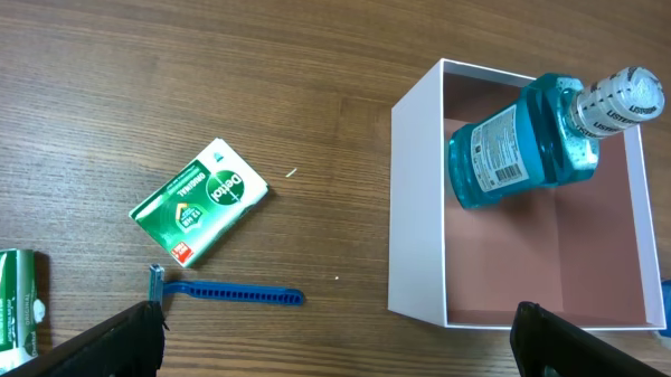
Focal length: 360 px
Input: At what distance from the camera does the flat green soap carton at pixel (200, 201) appear? Roughly is fine.
Output: The estimated depth of the flat green soap carton at pixel (200, 201) from the camera is 11 in.
Input: is the camera less than 7 in away from the surface at (436, 194)
True or false?
Output: False.
Input: Work out how far the surface at (347, 170) is from the slim blue razor at pixel (229, 292). Roughly is fine.
Output: Between the surface at (347, 170) and the slim blue razor at pixel (229, 292), the distance is 6 in.
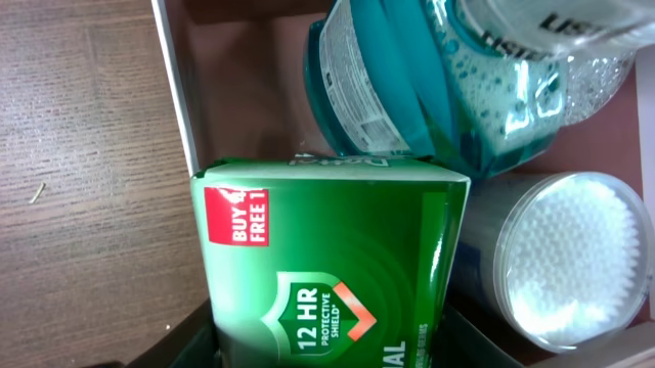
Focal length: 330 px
Input: At what distance from the camera does the surface at (537, 311) appear? Roughly is fine.
Output: The estimated depth of the surface at (537, 311) from the camera is 6 in.
Input: is the camera less than 3 in away from the tub at pixel (573, 257)
True or false?
Output: False.
Input: Work out how far the green box at pixel (328, 267) is from the tub at pixel (573, 257). Roughly is fine.
Output: Between the green box at pixel (328, 267) and the tub at pixel (573, 257), the distance is 5 in.
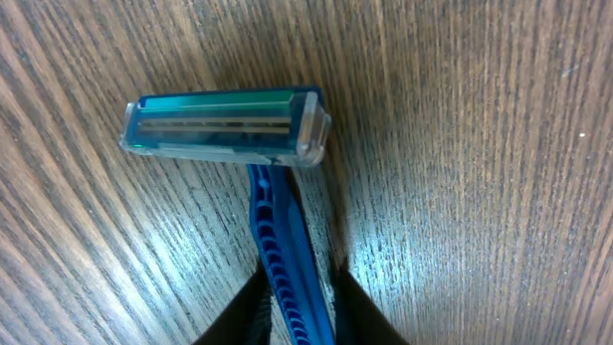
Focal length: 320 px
Input: At what distance from the camera does the blue razor at pixel (225, 126) appear? Roughly is fine.
Output: The estimated depth of the blue razor at pixel (225, 126) from the camera is 2 in.
Input: is the camera less than 5 in away from the surface at (289, 27)
True or false?
Output: True.
Input: Work out how far the blue razor at pixel (225, 126) is from the surface at (219, 259). Roughly is fine.
Output: Between the blue razor at pixel (225, 126) and the surface at (219, 259), the distance is 2 in.
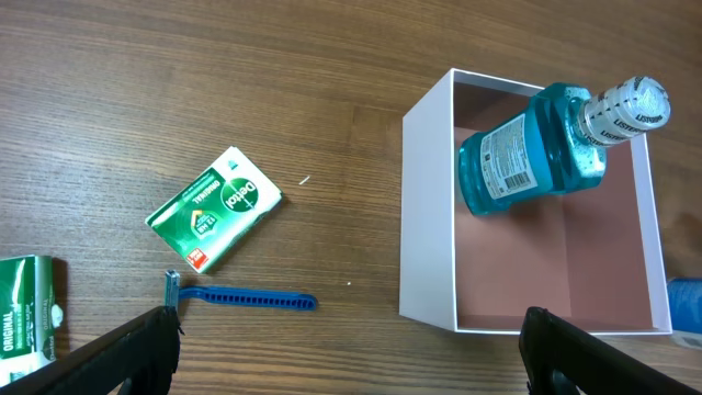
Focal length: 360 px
Input: At what distance from the camera does the container at pixel (428, 209) appear? Roughly is fine.
Output: The estimated depth of the container at pixel (428, 209) from the camera is 11 in.
Input: is the camera less than 21 in away from the surface at (149, 35)
True or false?
Output: True.
Input: Work out how far the container at pixel (428, 209) is from the surface at (284, 376). Roughly is fine.
Output: Between the container at pixel (428, 209) and the surface at (284, 376), the distance is 7 in.
